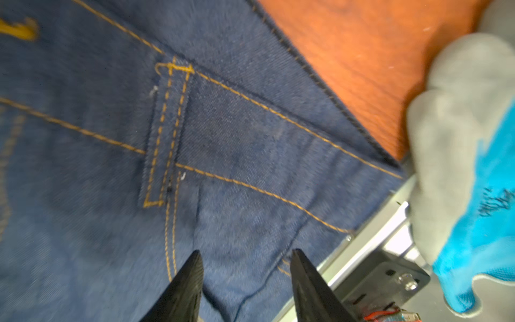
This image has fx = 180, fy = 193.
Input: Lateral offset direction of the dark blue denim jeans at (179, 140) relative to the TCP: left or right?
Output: Left
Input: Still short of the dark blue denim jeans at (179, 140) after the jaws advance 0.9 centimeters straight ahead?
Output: Yes
